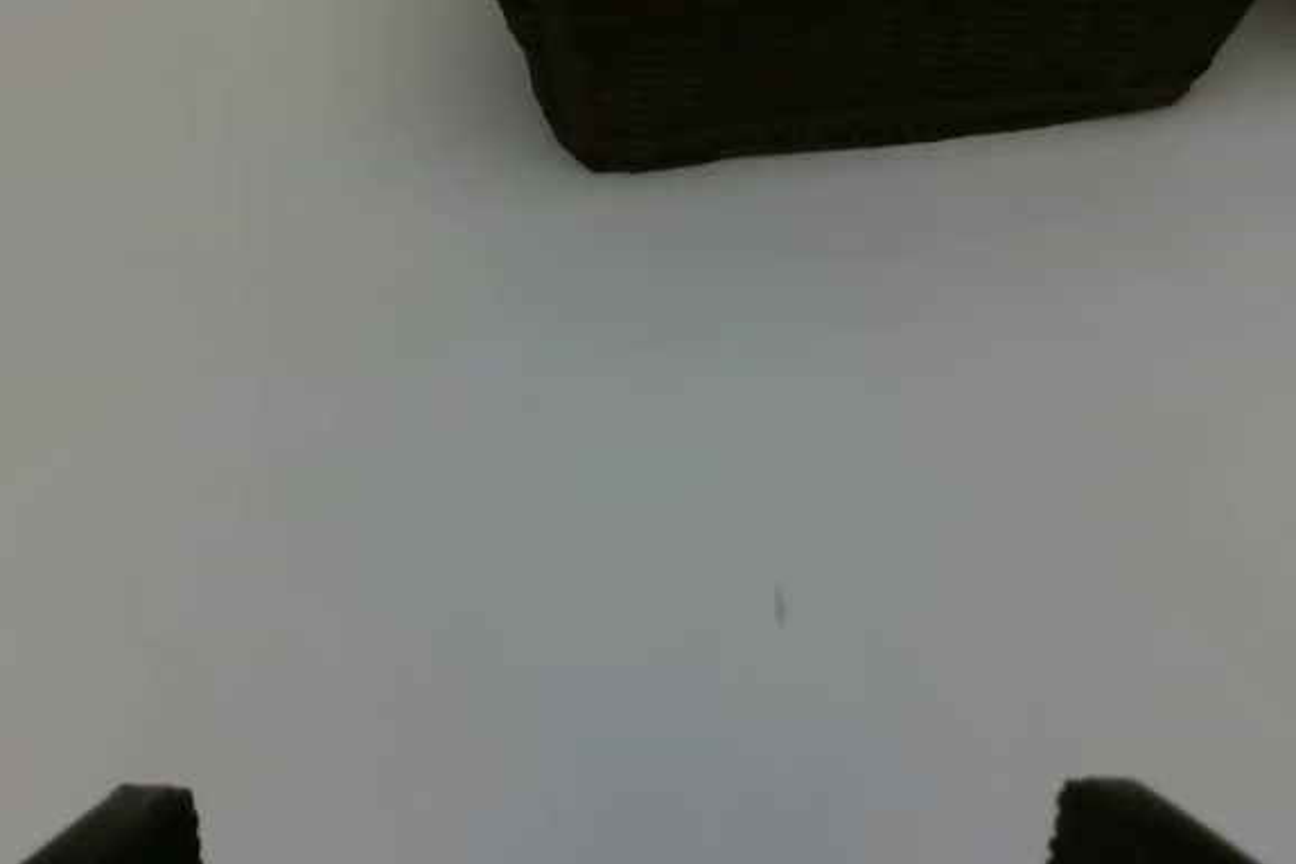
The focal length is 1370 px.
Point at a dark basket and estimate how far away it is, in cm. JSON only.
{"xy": [870, 59], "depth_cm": 46.0}
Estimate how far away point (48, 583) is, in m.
0.40
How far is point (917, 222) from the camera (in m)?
0.48
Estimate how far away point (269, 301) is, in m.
0.47
